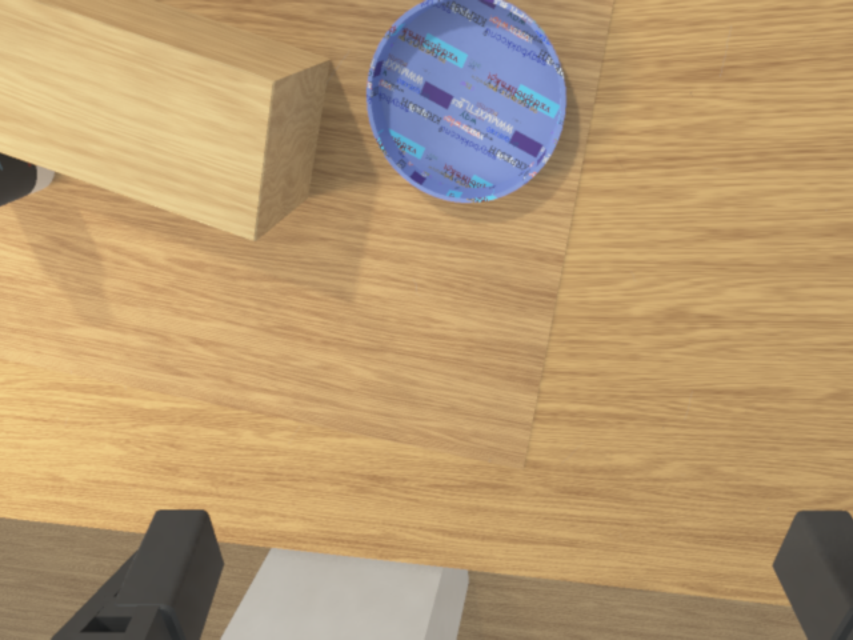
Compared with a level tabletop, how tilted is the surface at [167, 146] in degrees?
0°
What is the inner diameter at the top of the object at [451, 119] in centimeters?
9 cm
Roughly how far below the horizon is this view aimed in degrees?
58°
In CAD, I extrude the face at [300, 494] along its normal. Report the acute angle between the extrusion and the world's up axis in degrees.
0°
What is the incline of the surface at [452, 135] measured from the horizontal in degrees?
0°
